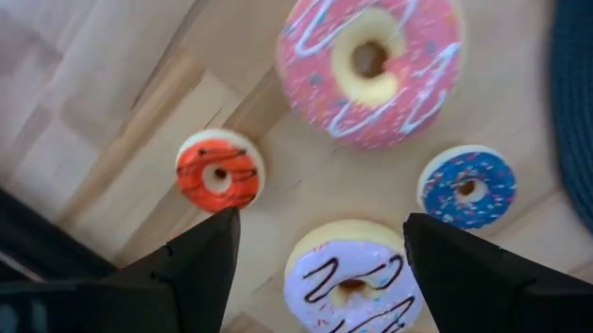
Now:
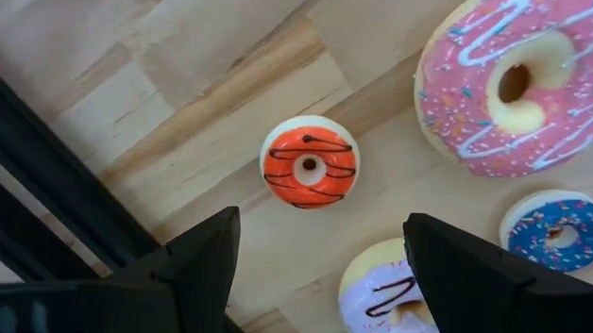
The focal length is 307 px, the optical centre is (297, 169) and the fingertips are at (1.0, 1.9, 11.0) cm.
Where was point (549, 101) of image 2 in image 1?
[398, 68]
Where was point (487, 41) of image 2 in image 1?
[315, 31]
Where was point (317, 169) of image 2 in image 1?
[227, 176]
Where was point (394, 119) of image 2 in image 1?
[287, 116]
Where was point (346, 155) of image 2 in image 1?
[242, 158]
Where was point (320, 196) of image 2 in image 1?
[232, 200]
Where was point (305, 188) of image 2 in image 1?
[216, 195]
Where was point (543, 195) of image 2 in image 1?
[441, 155]
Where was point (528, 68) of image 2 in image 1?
[376, 44]
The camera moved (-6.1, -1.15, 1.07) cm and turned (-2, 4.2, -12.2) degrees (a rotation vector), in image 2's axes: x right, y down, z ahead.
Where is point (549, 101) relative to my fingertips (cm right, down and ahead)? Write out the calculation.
Same point in image 1: (398, 68)
Lens distortion: small
Corrected for the turn = (398, 68) rotated by (2, -4.2, 12.2) degrees = (394, 80)
Disparity in x = 394 - 549 = -155 px
Pixels from centre = 394 - 297 = 97 px
Depth = (focal length × move right - pixels from centre × move ahead) / disparity = (307 × (-6.1) - 97 × 1.07) / (-155) = (-1872.7 - 103.79) / (-155) = -1976.49 / (-155) = 12.8 cm
Right of the camera ≈ 10.7 cm
Down from the camera ≈ -2.8 cm
Offset = (right, down, depth) - fingertips = (10.7, -2.8, 12.8) - (1.0, 1.9, 11.0) = (9.7, -4.7, 1.8) cm
If I closed now, would that point be between the fingertips? no
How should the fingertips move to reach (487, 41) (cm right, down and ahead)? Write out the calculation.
Same point in image 1: (315, 31)
Lens distortion: small
Corrected for the turn = (315, 31) rotated by (2, -4.2, 12.2) degrees = (323, 23)
Disparity in x = 323 - 487 = -164 px
Pixels from centre = 323 - 297 = 26 px
Depth = (focal length × move right - pixels from centre × move ahead) / disparity = (307 × (-6.1) - 26 × 1.07) / (-164) = (-1872.7 - 27.82) / (-164) = -1900.52 / (-164) = 11.6 cm
Right of the camera = (x - centre x) × depth / focal length = (487 - 297) × 11.6 / 307 = 7.2 cm
Down from the camera = (y - centre y) × depth / focal length = (41 - 169) × 11.6 / 307 = -4.8 cm
Offset = (right, down, depth) - fingertips = (7.2, -4.8, 11.6) - (1.0, 1.9, 11.0) = (6.2, -6.7, 0.6) cm
If I closed now, would that point be between the fingertips? no
